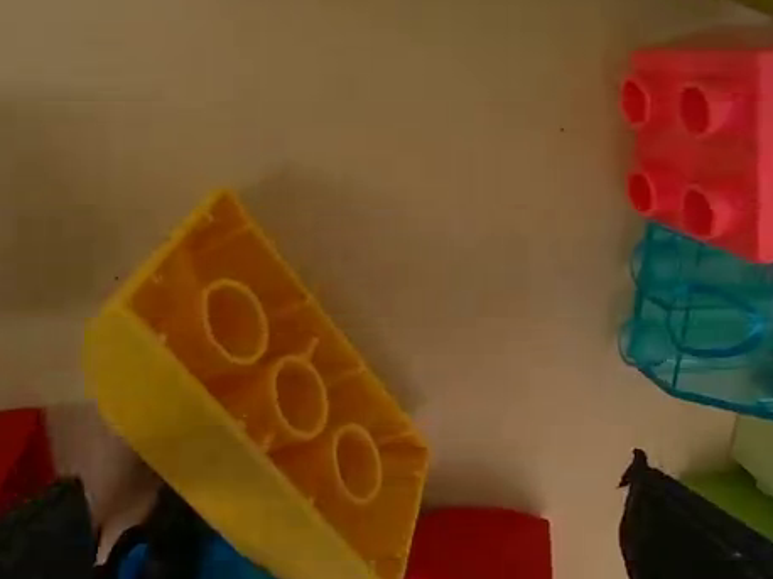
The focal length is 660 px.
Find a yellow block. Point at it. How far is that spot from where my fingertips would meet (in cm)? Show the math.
Where the fingertips would meet: pixel (358, 509), depth ≈ 9.5 cm
Yellow block: pixel (218, 368), depth ≈ 9.4 cm
Ahead = object depth - fingertip depth = 9.4 - 9.5 = -0.1 cm
Right of the fingertips ≈ -2.0 cm
Down from the fingertips ≈ -2.0 cm
Total distance = √(ahead² + right² + down²) = √((-0.1)² + (-2.0)² + (-2.0)²) = 2.8 cm
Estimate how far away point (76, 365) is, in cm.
11.8
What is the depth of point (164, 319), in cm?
9.0
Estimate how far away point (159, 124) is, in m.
0.108
